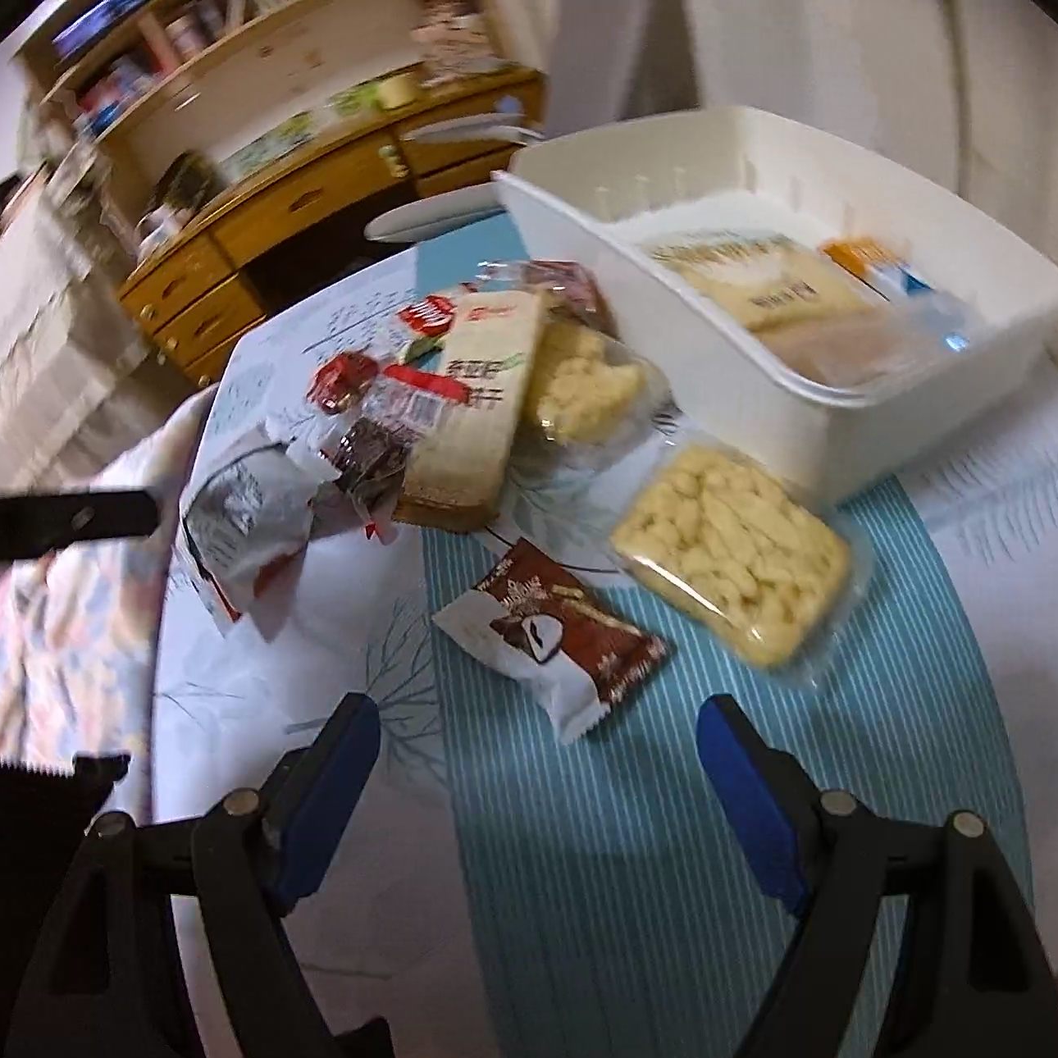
- How wide is the brown packet at pixel (529, 620) where the fingers would close on it?
- 45 mm
- Let me know the depth of the brown packet at pixel (529, 620).
- 196 mm
